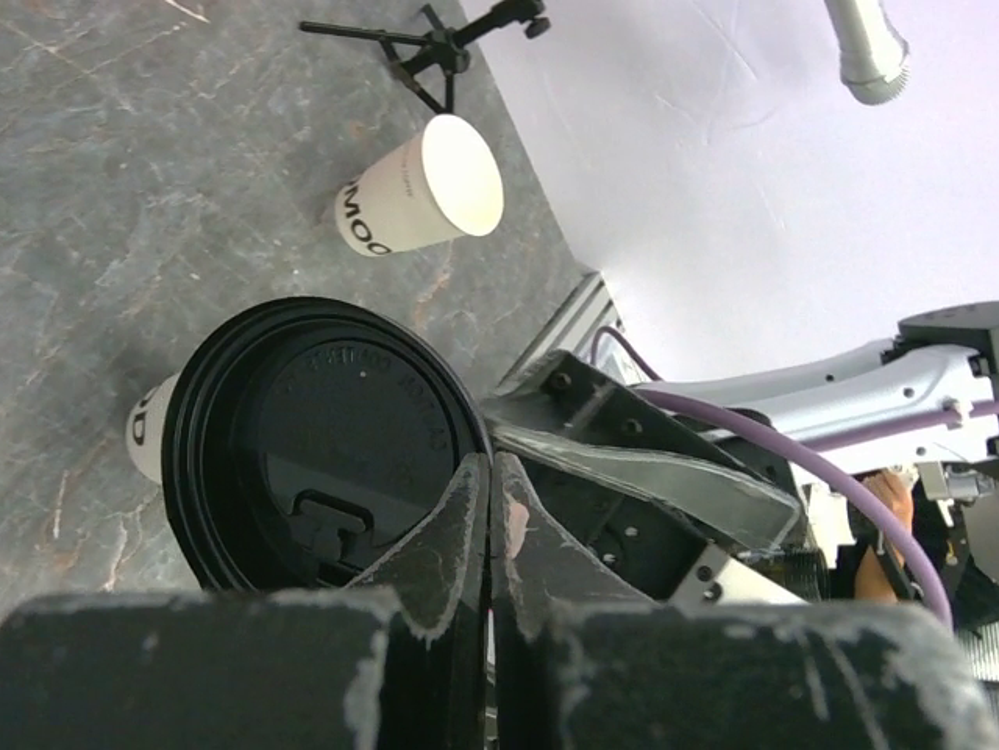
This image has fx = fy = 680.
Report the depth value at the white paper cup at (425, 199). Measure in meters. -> 0.463m
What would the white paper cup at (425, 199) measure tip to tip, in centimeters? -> 12.7cm
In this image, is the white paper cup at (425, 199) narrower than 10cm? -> Yes
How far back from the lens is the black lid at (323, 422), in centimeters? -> 17.4cm
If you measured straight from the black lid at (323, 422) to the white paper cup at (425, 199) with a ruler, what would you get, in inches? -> 12.5in
